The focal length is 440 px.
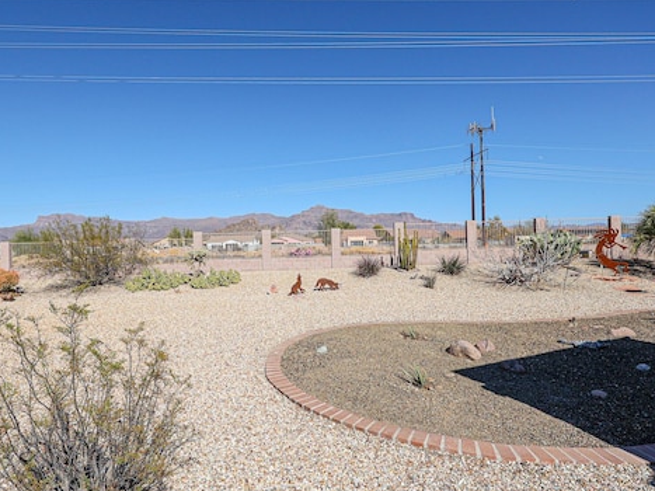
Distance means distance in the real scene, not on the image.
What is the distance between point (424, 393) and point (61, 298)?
11.4 meters

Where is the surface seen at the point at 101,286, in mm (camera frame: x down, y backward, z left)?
(1294, -13023, 7007)

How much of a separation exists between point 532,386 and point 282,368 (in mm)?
2830

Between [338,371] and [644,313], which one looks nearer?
[338,371]

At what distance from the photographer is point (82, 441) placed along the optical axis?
2574 millimetres

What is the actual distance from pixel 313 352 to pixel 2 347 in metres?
5.03

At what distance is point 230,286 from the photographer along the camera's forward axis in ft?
45.2

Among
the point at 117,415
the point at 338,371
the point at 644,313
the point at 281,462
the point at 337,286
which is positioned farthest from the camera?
the point at 337,286

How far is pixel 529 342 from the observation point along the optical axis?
22.1 feet

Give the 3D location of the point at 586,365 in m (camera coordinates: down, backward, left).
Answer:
(1.44, -5.54, -3.08)

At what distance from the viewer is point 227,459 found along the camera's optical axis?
10.8 ft

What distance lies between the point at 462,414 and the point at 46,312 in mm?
9623

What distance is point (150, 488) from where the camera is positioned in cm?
274

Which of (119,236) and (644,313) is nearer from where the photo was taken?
(644,313)

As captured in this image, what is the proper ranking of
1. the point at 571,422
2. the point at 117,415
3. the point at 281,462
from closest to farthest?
the point at 117,415 → the point at 281,462 → the point at 571,422

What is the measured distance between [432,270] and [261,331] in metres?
9.71

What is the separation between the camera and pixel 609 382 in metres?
4.96

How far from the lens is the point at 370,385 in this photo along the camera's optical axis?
486cm

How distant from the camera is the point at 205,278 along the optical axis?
13.5m

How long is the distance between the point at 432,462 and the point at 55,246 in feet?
42.9

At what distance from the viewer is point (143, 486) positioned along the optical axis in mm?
2629

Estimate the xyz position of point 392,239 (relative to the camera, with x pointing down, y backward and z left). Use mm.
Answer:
(-271, -21030, -2963)

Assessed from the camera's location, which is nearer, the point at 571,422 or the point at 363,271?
the point at 571,422
